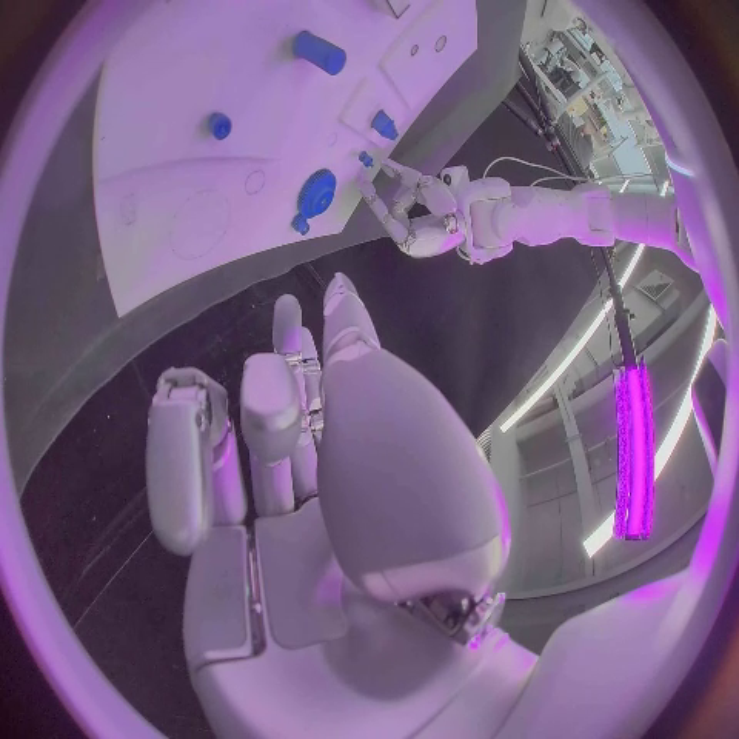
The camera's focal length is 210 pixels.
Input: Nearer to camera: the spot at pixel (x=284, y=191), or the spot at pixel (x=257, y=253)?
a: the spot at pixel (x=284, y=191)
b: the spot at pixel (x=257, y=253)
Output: a
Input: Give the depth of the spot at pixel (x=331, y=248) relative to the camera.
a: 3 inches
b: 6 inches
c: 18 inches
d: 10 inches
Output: c
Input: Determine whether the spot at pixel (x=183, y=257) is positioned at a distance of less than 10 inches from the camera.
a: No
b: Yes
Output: b
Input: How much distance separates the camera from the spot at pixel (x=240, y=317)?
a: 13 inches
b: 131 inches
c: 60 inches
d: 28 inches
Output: d
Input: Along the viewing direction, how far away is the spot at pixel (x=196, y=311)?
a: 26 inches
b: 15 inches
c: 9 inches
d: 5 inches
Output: c
